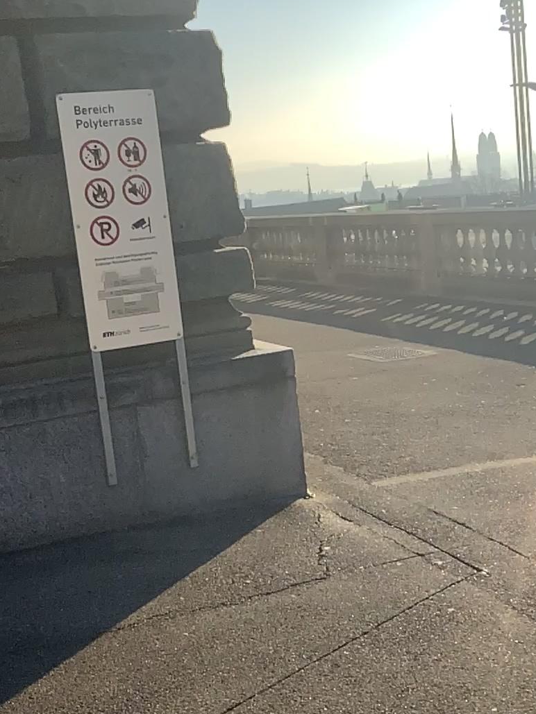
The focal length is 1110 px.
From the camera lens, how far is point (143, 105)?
15.7 ft

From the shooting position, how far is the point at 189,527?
16.2 ft

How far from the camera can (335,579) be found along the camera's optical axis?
4.22m

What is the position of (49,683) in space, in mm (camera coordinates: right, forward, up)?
(-682, 3492, -1020)

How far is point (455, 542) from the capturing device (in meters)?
4.56

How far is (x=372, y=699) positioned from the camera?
3.24 meters

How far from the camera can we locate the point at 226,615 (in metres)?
3.94

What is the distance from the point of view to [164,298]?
16.0 ft

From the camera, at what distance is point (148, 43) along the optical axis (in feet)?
16.2

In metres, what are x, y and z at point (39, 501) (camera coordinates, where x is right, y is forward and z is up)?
(-1.00, 4.87, -0.63)

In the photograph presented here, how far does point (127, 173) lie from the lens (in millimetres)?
4804

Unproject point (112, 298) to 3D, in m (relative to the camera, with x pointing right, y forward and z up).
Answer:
(-0.68, 4.87, 0.26)
